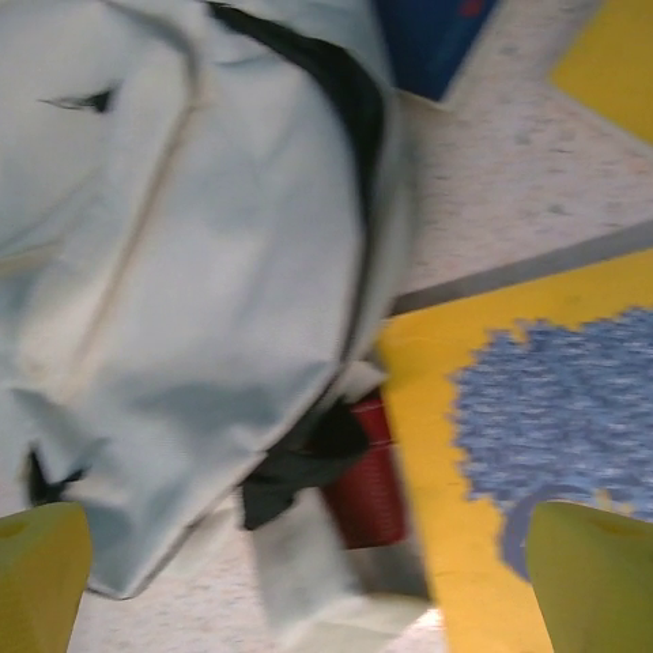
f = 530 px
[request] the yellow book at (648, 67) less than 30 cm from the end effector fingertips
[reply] yes
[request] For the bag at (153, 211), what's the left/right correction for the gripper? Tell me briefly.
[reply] Maybe 7.8 cm left.
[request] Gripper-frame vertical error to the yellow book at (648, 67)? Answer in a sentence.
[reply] Go 7.4 cm up.
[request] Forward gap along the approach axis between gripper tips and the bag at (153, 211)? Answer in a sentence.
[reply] I'd say 20.8 cm.
